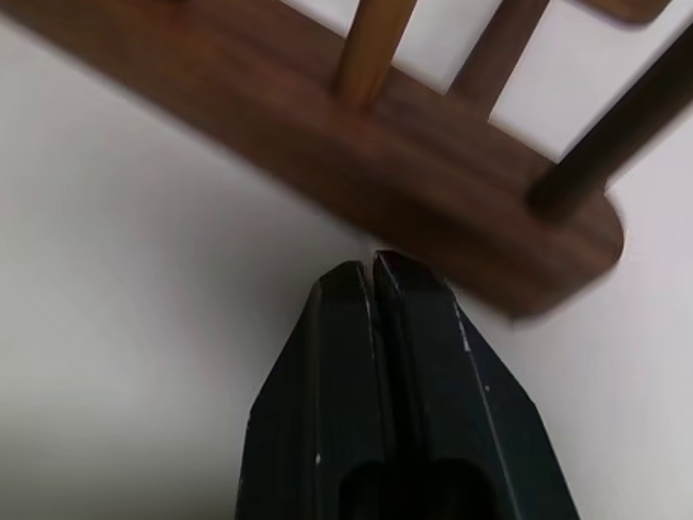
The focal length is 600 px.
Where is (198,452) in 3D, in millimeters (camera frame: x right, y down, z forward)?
(-22, 29, 90)

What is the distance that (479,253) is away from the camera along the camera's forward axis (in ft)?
0.33

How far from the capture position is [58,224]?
99 mm

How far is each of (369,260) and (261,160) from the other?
2.7 centimetres

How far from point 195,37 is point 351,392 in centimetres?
7.0

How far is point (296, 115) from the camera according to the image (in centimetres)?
9.8

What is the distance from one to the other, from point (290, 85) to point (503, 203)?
4.1 cm

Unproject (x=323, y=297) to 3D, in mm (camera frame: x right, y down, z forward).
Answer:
(-3, 5, 80)

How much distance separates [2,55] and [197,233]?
5.4 centimetres

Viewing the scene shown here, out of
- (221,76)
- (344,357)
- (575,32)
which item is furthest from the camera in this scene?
(575,32)

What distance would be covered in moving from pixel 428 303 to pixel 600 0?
13.9 centimetres

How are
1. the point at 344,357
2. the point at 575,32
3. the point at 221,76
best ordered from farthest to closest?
the point at 575,32 → the point at 221,76 → the point at 344,357

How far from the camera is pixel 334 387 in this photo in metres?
0.06

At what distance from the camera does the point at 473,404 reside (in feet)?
0.21

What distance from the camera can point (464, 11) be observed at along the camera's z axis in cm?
15.7

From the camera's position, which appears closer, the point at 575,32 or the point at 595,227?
the point at 595,227

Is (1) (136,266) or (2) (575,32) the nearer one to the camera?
(1) (136,266)

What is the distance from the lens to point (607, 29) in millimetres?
171

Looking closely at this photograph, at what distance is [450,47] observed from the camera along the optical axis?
0.483 ft

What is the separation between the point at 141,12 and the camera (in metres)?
0.10

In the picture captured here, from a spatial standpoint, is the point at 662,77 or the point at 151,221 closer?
the point at 662,77

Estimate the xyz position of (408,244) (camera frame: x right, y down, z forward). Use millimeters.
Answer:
(11, -3, 108)

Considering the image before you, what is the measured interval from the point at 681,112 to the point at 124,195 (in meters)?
0.09
